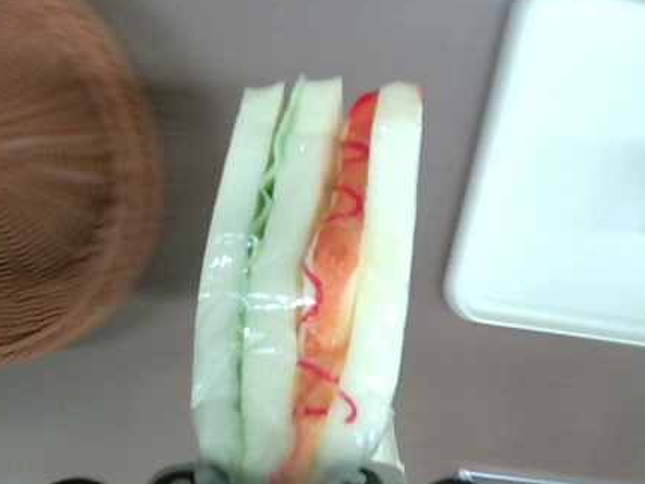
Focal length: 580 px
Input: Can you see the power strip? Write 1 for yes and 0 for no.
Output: 0
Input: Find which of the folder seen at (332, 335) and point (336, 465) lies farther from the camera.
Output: folder not visible
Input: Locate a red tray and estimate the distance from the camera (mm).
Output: red tray not visible
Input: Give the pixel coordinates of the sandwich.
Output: (308, 298)
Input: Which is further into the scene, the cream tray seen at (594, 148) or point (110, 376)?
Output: point (110, 376)
